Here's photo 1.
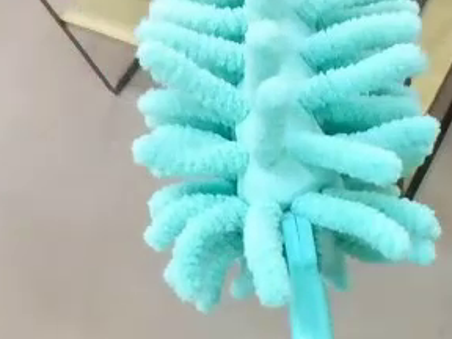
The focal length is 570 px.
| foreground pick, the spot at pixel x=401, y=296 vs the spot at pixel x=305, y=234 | The spot at pixel x=305, y=234 |
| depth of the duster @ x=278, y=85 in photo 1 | 14.9 centimeters |
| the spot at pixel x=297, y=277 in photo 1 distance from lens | 14.7 centimeters |
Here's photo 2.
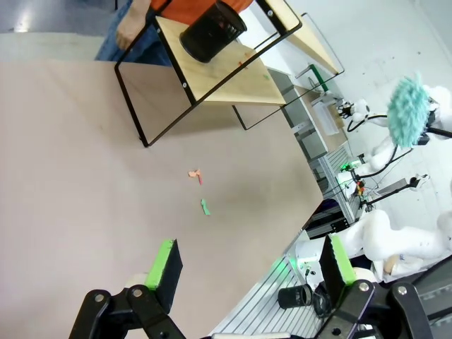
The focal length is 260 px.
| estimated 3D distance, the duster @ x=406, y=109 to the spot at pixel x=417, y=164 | 376.0 centimeters |
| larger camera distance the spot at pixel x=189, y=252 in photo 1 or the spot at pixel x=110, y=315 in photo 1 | The spot at pixel x=110, y=315 in photo 1 |
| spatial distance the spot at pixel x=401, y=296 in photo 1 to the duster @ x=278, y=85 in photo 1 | 45.8 centimeters |
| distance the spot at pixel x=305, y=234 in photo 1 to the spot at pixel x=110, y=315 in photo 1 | 51.7 centimeters |
